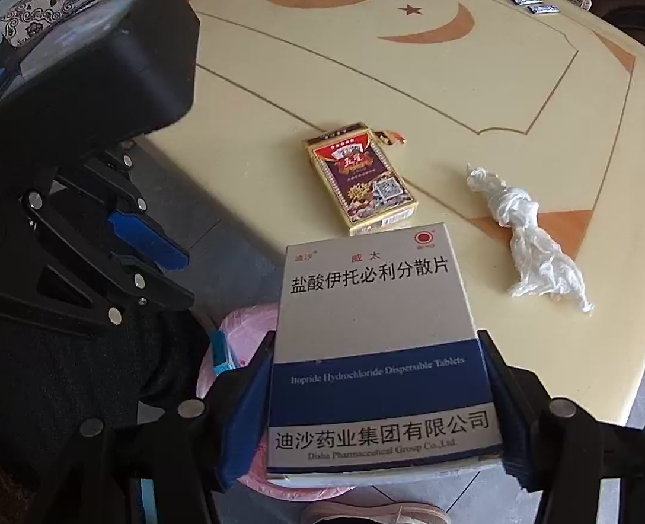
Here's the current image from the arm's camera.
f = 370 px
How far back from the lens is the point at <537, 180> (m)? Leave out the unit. 0.298
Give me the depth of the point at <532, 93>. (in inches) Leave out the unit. 13.8
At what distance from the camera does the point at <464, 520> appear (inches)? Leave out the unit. 21.2
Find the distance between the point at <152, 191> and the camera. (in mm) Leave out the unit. 930
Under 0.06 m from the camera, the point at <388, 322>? No.
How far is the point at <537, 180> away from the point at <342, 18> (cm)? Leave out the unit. 35.5
